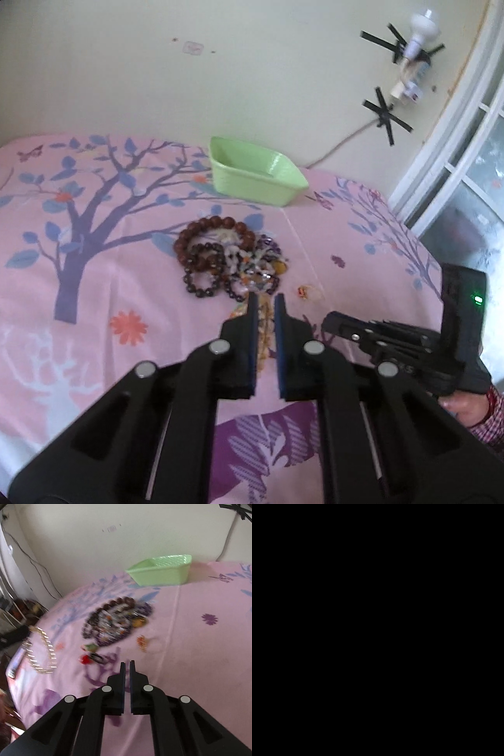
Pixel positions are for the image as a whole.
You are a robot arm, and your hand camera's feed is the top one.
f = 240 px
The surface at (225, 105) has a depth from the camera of 41.2 centimeters.
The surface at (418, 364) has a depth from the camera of 12.8 centimeters.
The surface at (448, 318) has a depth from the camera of 14.7 centimeters.
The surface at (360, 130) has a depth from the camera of 52.5 centimeters.
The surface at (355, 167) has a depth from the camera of 61.8 centimeters.
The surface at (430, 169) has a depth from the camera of 61.9 centimeters.
